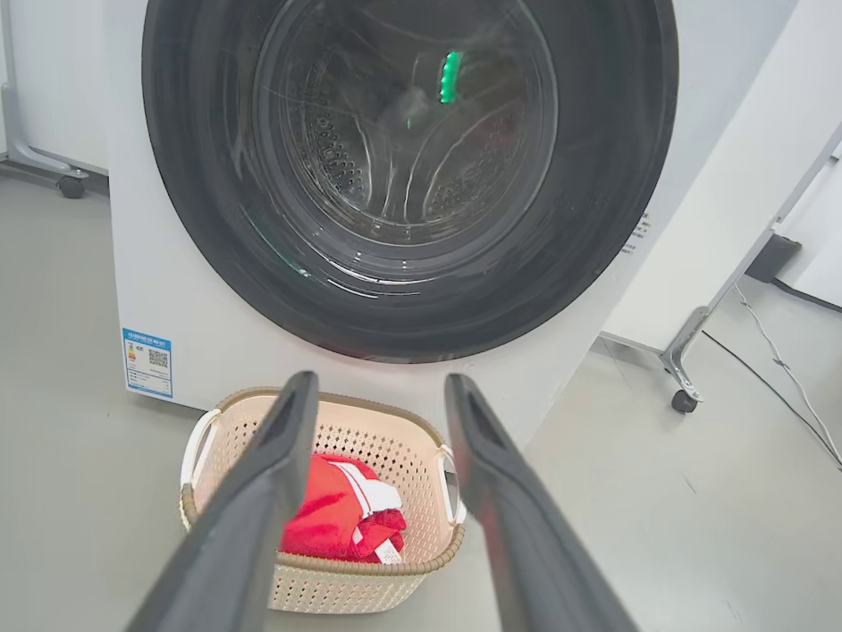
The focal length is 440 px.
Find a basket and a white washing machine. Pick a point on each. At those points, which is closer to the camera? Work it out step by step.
Basket: at (371, 432), depth ≈ 54.3 cm
White washing machine: at (386, 155), depth ≈ 45.4 cm
Compare the depths: 45.4 < 54.3
Answer: white washing machine
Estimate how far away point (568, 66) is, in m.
0.36
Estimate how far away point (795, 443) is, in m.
1.15
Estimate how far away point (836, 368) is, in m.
1.68
